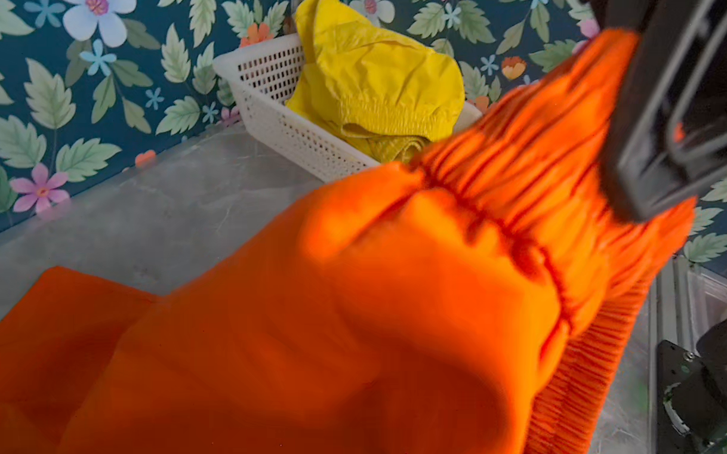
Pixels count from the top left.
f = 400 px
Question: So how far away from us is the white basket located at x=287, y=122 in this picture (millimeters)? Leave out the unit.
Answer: 571

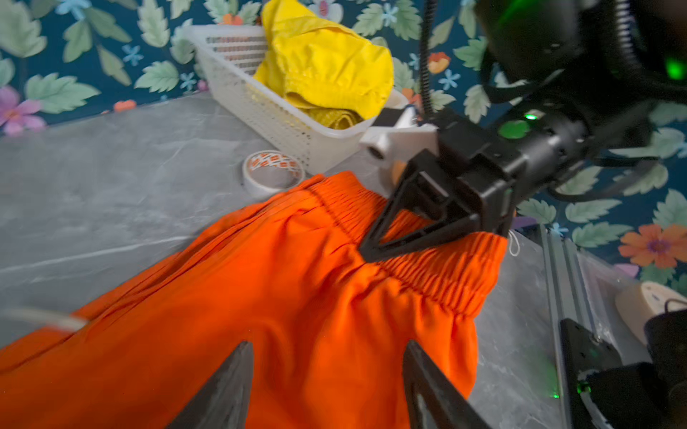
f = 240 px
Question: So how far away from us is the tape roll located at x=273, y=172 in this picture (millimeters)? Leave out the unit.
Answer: 387

